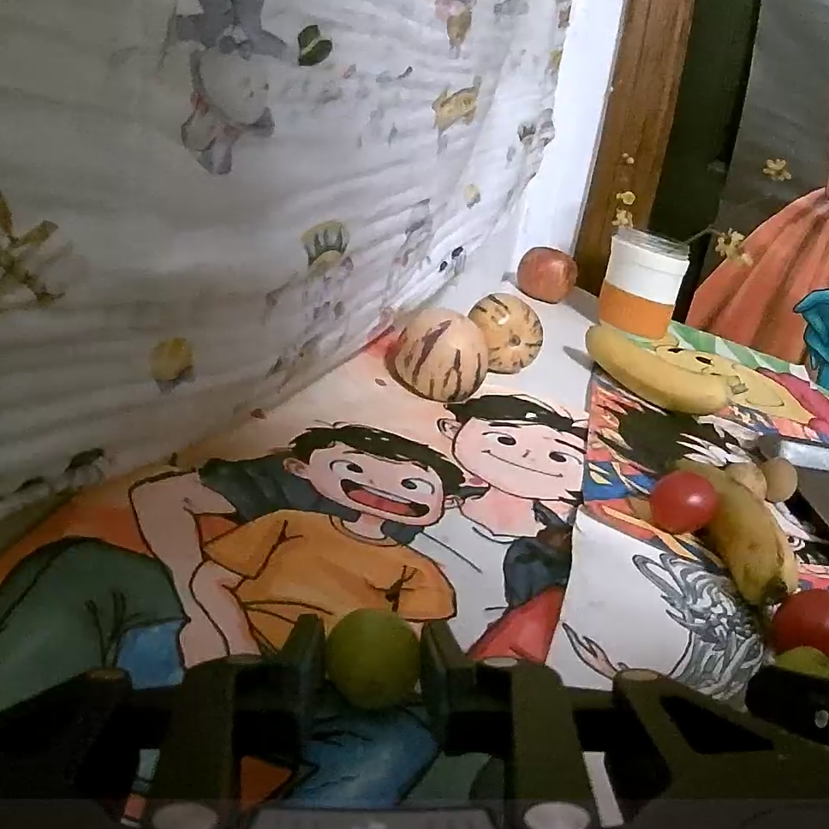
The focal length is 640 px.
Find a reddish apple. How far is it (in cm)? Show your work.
Pixel: (547, 272)
Endpoints: (518, 265), (575, 284)
Size in pixels = sqrt((575 - 518)^2 + (284 - 265)^2) = 60 px
Physical size: about 6.3 cm
Distance = focal length * physical size / size in pixels = 640 * 6.3 / 60 = 67.2 cm
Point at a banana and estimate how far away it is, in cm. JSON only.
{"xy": [686, 392], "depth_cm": 40.0}
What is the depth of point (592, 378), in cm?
44.8
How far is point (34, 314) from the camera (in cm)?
12.1
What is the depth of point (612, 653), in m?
0.187
